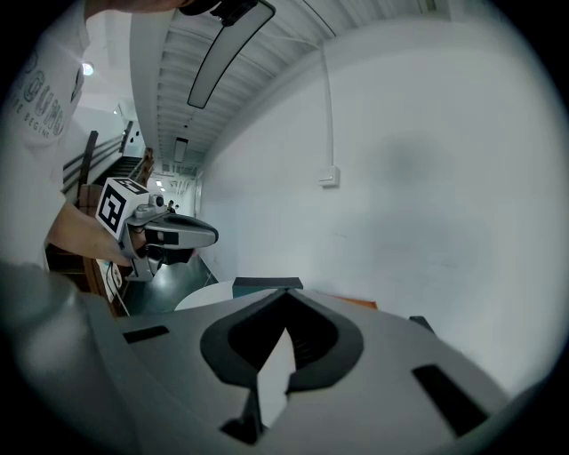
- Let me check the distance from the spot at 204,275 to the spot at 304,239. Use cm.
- around 249.8cm
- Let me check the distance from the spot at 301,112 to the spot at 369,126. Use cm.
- around 46.9cm
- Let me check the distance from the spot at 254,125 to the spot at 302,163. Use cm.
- around 84.0cm
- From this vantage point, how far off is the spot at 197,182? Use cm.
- around 333.2cm
